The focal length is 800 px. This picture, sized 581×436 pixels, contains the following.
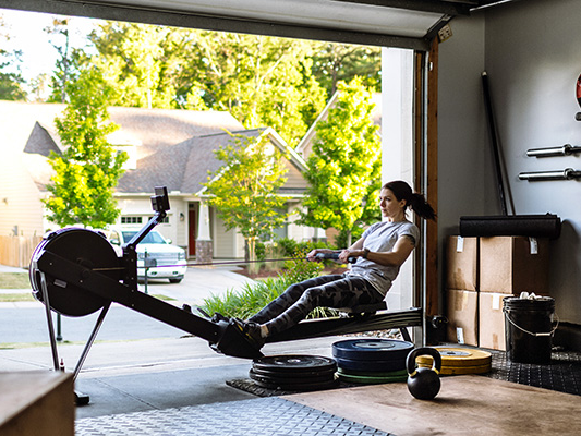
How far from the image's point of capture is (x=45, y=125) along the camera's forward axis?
844 inches

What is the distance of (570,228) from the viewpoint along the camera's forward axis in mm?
6574

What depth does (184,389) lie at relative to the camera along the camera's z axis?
16.2 feet

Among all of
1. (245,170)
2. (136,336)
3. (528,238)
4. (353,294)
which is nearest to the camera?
(353,294)

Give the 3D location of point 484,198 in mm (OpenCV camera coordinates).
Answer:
(1772, -174, 7338)

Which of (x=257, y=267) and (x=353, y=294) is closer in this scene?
(x=353, y=294)

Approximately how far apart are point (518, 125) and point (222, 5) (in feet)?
9.63

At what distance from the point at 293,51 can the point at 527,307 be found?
71.9ft

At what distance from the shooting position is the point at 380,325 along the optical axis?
5.77 meters

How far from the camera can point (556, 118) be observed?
6.72m

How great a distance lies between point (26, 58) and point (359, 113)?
49.1ft

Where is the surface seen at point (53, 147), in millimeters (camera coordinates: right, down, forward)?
(-6179, -1836, 20948)

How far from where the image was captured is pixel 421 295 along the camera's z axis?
6.84 metres

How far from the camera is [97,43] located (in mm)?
26759

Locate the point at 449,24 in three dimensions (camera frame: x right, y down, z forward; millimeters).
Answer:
(1390, -1690, 7016)

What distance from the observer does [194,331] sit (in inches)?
191

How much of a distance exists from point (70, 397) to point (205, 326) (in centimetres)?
312

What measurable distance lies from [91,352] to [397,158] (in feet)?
10.4

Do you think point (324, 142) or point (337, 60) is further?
point (337, 60)

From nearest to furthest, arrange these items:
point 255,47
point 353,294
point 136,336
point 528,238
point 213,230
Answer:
point 353,294 < point 528,238 < point 136,336 < point 213,230 < point 255,47

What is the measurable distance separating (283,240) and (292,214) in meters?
0.95

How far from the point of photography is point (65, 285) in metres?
4.43

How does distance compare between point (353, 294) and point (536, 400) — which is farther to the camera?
point (353, 294)
